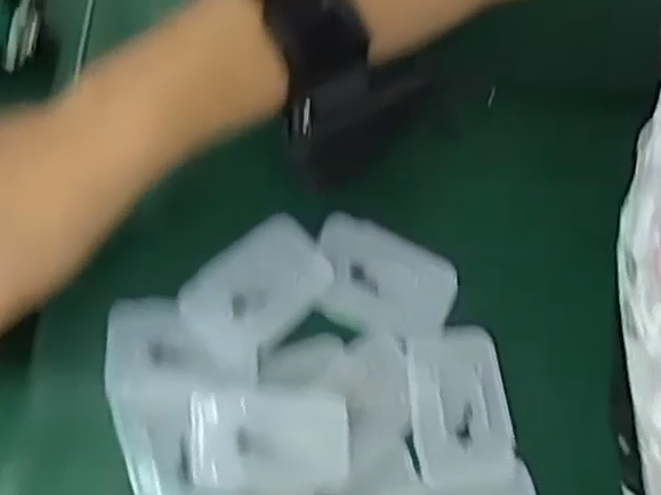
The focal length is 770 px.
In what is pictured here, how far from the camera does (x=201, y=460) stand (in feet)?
1.11

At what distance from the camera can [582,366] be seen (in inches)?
17.66

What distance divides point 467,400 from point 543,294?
119mm

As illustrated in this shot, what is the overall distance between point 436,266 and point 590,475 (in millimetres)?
162

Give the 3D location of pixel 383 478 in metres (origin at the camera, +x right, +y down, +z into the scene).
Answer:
(0.024, 0.105, 0.351)

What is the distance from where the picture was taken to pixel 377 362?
364 millimetres

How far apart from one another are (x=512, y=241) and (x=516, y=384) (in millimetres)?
84

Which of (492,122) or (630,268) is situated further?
(492,122)

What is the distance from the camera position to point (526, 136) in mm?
429

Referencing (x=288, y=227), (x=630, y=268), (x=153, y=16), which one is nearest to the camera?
(x=630, y=268)

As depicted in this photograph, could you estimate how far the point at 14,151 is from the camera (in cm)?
27.3

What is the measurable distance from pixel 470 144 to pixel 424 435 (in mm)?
168

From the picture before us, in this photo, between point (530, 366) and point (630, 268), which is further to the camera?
point (530, 366)

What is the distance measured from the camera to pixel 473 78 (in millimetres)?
415

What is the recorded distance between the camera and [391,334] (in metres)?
0.37

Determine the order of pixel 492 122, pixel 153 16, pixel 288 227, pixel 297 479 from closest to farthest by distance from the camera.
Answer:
pixel 297 479, pixel 288 227, pixel 492 122, pixel 153 16

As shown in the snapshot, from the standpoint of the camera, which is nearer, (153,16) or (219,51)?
(219,51)

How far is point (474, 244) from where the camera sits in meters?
0.45

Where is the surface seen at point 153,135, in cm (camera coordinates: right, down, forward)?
(-6.7, -4.2, 28.5)

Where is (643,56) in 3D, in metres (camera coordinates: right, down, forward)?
(0.155, -0.095, 0.394)

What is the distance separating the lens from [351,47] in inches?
12.33

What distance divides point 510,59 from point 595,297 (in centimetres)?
14.4

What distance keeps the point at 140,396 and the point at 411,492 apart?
5.18 inches
